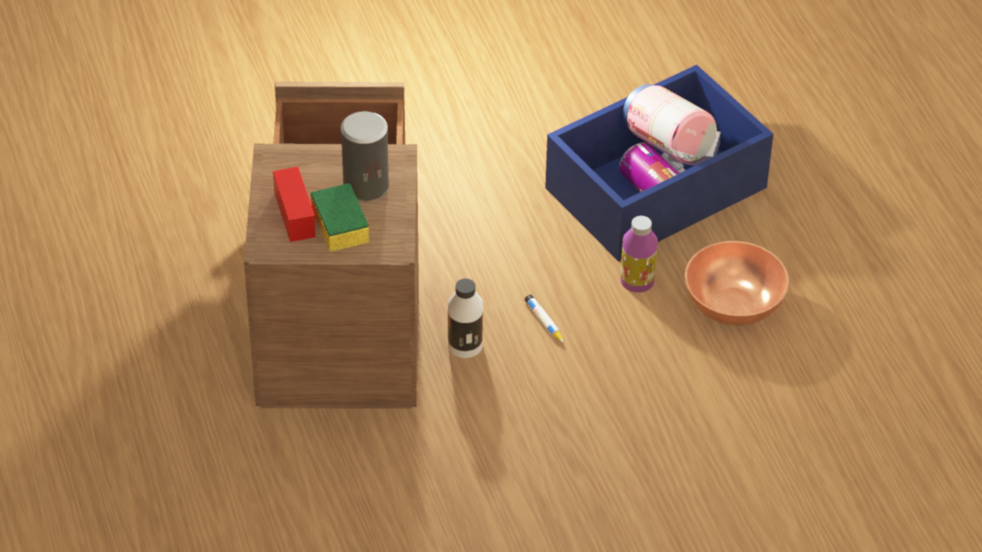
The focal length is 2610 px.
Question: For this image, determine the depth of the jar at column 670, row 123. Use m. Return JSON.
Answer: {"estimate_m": 4.09}

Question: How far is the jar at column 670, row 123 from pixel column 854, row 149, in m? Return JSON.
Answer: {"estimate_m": 0.38}

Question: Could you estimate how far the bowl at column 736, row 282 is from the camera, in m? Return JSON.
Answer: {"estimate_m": 4.08}

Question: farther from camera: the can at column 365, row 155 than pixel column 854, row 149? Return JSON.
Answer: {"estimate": false}

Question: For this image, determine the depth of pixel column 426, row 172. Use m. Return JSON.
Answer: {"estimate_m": 4.25}

